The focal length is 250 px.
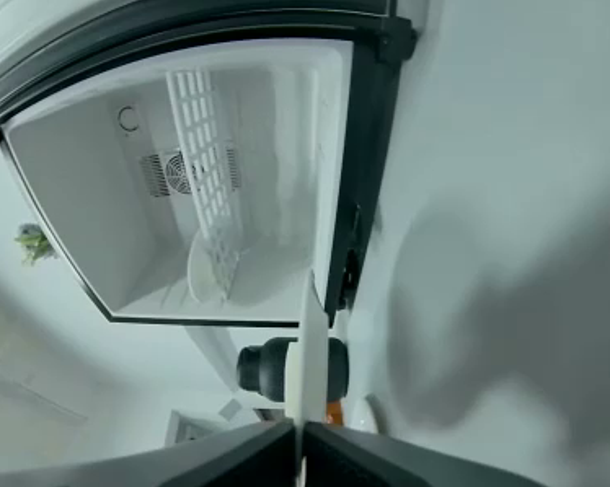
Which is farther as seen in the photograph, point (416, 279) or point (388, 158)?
point (388, 158)

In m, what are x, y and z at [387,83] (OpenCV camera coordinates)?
(0.074, -0.152, 0.216)

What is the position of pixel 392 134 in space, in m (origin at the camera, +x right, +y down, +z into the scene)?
(0.087, -0.114, 0.245)

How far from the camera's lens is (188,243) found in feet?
1.849

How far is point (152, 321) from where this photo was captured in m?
0.414

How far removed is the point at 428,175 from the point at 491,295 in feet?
0.341

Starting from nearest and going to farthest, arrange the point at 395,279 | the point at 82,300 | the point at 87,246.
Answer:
the point at 395,279
the point at 87,246
the point at 82,300

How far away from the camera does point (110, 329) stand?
1.268m

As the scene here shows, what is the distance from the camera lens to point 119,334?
1.303 m

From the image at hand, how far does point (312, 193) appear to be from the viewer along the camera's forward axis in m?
0.493

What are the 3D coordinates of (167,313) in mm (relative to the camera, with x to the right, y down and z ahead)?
(-256, 119, 407)

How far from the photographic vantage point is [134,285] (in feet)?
1.508

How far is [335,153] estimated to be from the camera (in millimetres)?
254

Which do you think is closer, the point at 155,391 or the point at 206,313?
the point at 206,313

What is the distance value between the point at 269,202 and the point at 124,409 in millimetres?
2842

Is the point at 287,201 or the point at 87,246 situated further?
the point at 287,201

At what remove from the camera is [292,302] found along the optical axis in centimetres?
43.3

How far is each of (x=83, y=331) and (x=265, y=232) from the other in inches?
67.55

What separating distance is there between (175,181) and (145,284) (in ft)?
0.721

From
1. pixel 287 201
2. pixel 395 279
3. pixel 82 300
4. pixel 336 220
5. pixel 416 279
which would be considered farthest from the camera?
pixel 82 300

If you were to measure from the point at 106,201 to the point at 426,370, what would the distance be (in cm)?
55.9

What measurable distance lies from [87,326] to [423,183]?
6.359 ft

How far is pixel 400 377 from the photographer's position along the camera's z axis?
0.201 meters
